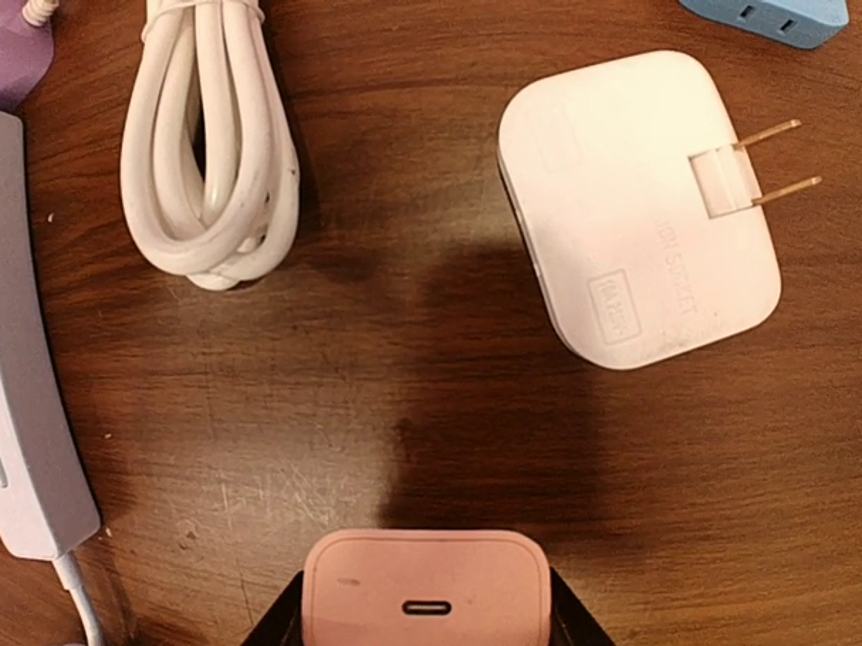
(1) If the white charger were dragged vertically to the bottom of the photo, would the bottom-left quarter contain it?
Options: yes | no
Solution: no
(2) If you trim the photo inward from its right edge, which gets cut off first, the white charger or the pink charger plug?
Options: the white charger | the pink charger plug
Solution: the white charger
